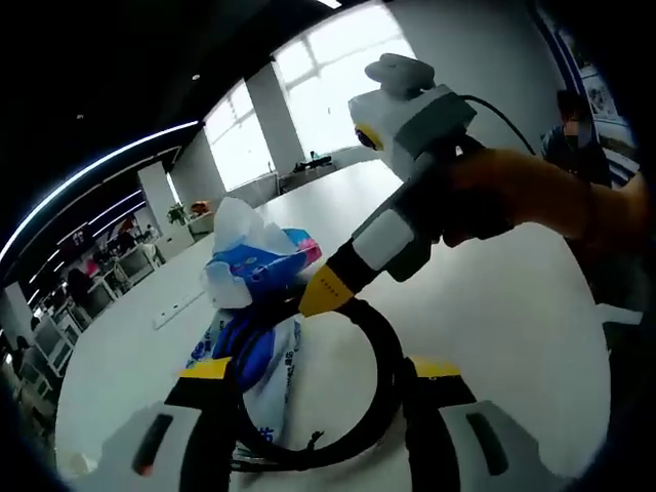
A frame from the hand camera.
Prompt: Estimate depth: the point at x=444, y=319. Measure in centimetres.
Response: 16.8cm

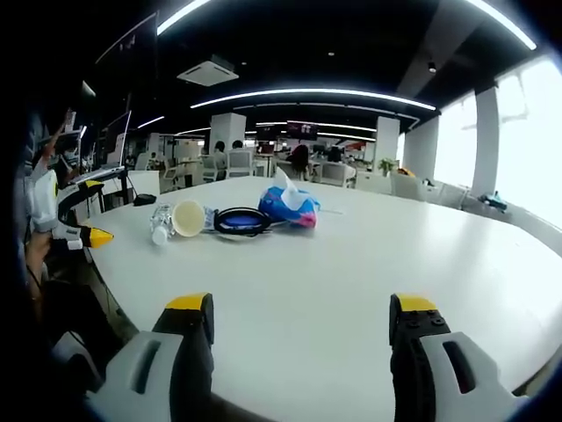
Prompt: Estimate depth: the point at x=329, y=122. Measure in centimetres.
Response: 482.9cm

